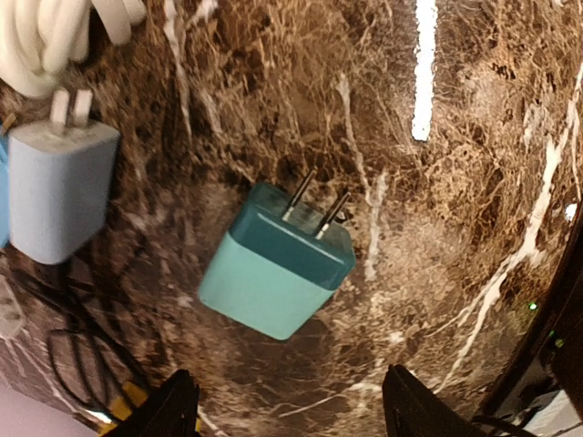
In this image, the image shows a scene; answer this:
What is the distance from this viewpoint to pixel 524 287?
0.414 ft

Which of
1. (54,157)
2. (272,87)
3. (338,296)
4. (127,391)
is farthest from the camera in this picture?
(127,391)

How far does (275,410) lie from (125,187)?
0.522ft

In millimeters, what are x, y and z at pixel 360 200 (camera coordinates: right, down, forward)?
(28, -7, 114)

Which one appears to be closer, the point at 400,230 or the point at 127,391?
the point at 400,230

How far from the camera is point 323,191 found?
0.372ft

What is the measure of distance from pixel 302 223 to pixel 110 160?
76 mm

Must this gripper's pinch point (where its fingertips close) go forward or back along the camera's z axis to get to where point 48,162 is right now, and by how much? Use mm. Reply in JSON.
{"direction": "back", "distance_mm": 20}

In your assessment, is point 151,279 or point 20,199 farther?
point 151,279

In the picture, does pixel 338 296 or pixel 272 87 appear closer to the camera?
pixel 272 87

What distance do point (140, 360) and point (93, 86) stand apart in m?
0.153

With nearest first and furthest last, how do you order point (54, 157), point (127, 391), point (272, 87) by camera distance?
point (54, 157)
point (272, 87)
point (127, 391)

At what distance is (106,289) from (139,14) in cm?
13.0

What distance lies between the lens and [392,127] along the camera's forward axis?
10.2cm

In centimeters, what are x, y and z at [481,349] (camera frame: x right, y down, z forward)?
(11.4, 7.5, 14.5)

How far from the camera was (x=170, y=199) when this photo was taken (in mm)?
119

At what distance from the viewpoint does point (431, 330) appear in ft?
0.456

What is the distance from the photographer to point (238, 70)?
97 mm

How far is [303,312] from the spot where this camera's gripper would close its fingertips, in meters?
0.025

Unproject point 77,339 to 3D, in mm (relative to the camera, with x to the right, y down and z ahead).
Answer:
(-135, 78, 164)

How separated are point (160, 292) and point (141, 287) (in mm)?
10

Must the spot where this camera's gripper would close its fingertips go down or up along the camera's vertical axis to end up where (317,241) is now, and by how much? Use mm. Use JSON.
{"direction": "up", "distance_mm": 47}

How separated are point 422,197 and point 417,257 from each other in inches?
1.06

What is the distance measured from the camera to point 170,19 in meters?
0.090

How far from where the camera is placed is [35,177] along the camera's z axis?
7.3 cm

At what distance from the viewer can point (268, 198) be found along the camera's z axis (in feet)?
0.327

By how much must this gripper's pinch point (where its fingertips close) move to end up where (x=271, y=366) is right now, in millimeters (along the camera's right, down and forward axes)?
(-9, 25, 63)
